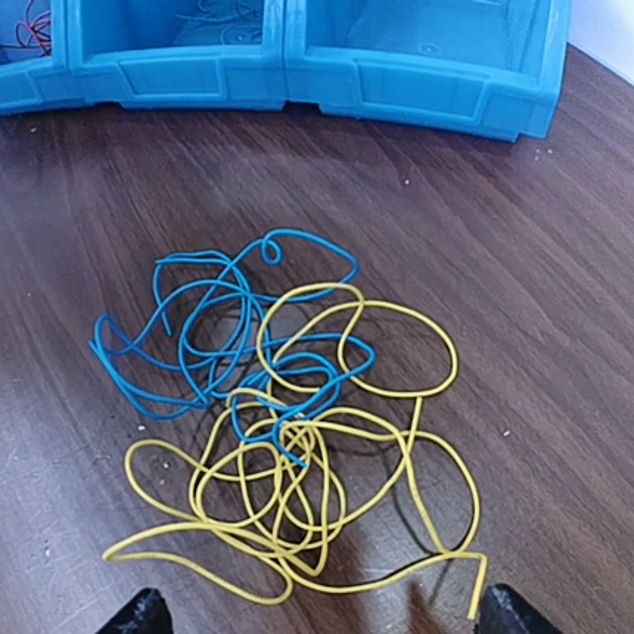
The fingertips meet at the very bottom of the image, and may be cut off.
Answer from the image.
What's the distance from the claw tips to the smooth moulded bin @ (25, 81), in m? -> 0.38 metres
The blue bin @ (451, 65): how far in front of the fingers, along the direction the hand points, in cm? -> 21 centimetres
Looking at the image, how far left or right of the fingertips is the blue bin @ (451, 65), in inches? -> right 3 inches
